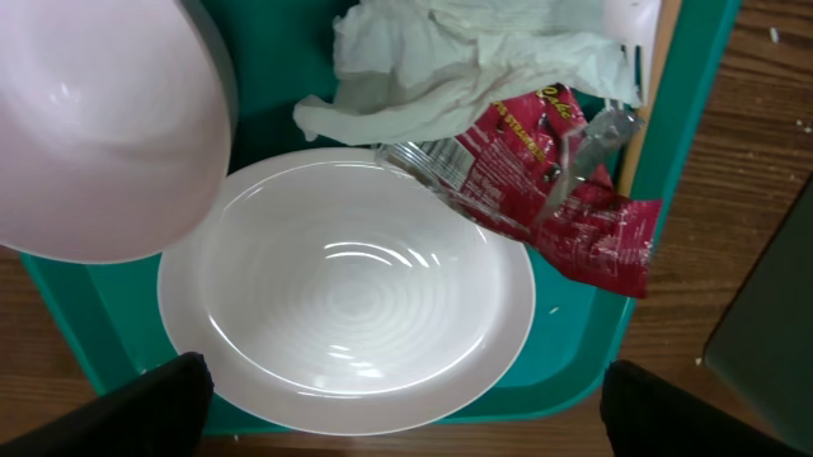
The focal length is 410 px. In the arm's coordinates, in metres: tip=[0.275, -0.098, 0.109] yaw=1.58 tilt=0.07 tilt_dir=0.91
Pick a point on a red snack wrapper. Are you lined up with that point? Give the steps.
Red snack wrapper: at (496, 165)
Spot straight below the gripper: (393, 189)
Error right in the image ~ 0.043 m
Error up in the image ~ 0.017 m
Image right, in the arm's axes = (cos(yaw), sin(yaw)) = (cos(1.58), sin(1.58)) = (-0.009, 1.000)
Image up, in the arm's axes = (-sin(yaw), cos(yaw)) = (-1.000, -0.009)
Move = error right * image right + error up * image up = 0.043 * (-0.009, 1.000) + 0.017 * (-1.000, -0.009) = (-0.017, 0.043) m
New position = tip + move = (0.275, -0.098) + (-0.017, 0.043) = (0.258, -0.055) m
Distance to move = sqrt((-0.017)**2 + 0.043**2) = 0.046 m
Lined up (within 0.02 m)? 0.046 >= 0.02, so no
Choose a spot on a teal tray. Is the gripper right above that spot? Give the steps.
Teal tray: at (277, 32)
Spot straight below the gripper: (393, 189)
Error right in the image ~ -0.044 m
Error up in the image ~ 0.066 m
Image right, in the arm's axes = (cos(yaw), sin(yaw)) = (cos(1.58), sin(1.58)) = (-0.009, 1.000)
Image up, in the arm's axes = (-sin(yaw), cos(yaw)) = (-1.000, -0.009)
Move = error right * image right + error up * image up = -0.044 * (-0.009, 1.000) + 0.066 * (-1.000, -0.009) = (-0.066, -0.045) m
New position = tip + move = (0.275, -0.098) + (-0.066, -0.045) = (0.209, -0.143) m
Distance to move = sqrt((-0.066)**2 + (-0.045)**2) = 0.080 m
Lined up (within 0.02 m)? 0.080 >= 0.02, so no
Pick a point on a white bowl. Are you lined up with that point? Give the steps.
White bowl: at (117, 125)
Spot straight below the gripper: (393, 189)
Error right in the image ~ -0.116 m
Error up in the image ~ 0.031 m
Image right, in the arm's axes = (cos(yaw), sin(yaw)) = (cos(1.58), sin(1.58)) = (-0.009, 1.000)
Image up, in the arm's axes = (-sin(yaw), cos(yaw)) = (-1.000, -0.009)
Move = error right * image right + error up * image up = -0.116 * (-0.009, 1.000) + 0.031 * (-1.000, -0.009) = (-0.030, -0.116) m
New position = tip + move = (0.275, -0.098) + (-0.030, -0.116) = (0.245, -0.214) m
Distance to move = sqrt((-0.030)**2 + (-0.116)**2) = 0.120 m
Lined up (within 0.02 m)? 0.120 >= 0.02, so no
